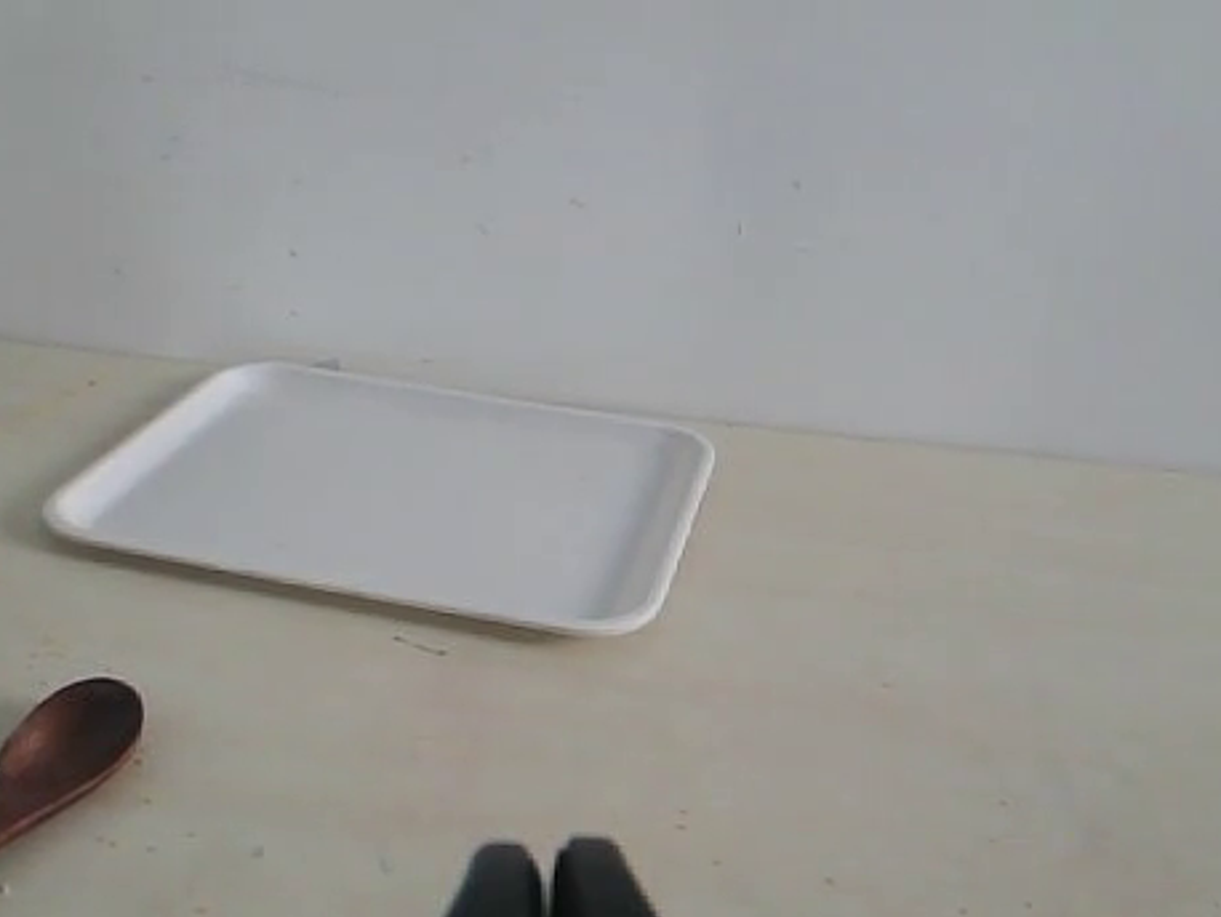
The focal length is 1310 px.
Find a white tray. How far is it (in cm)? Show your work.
Location: (489, 507)
Opposite edges: (112, 449), (683, 539)
Size in pixels = √((683 - 112)² + (539 - 449)²) = 578 px
Real size ≈ 25.9 cm
Depth = focal length · real size / size in pixels = 1310 · 25.9 / 578 = 58.7 cm
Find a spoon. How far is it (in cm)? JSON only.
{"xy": [78, 734], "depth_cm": 42.1}
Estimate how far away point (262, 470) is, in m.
0.60
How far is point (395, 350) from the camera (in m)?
0.69
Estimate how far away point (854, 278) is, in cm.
61.6
